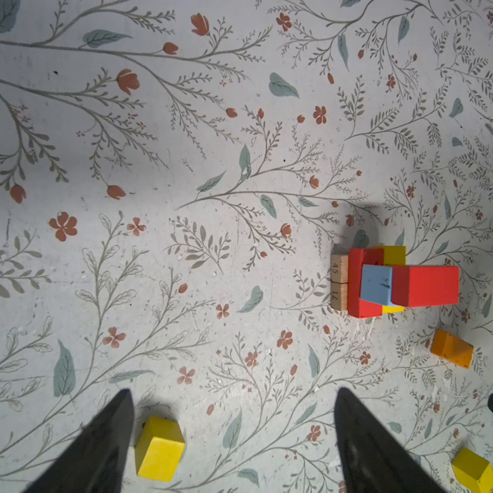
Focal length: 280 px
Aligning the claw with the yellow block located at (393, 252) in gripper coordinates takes 15.7 centimeters to the right and 3.7 centimeters down.
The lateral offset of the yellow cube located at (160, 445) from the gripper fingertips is 4.8 centimeters to the left.
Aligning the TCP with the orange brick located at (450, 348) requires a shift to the right.
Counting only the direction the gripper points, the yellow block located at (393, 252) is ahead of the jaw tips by 17.3 centimeters.
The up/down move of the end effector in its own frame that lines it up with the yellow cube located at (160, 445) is 11.0 centimeters down.
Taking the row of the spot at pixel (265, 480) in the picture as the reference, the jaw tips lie above it.
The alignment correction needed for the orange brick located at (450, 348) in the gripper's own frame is 26.2 centimeters to the right and 16.1 centimeters down.
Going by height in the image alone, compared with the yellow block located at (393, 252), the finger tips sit lower.
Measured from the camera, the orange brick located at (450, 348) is 33.0 centimeters away.
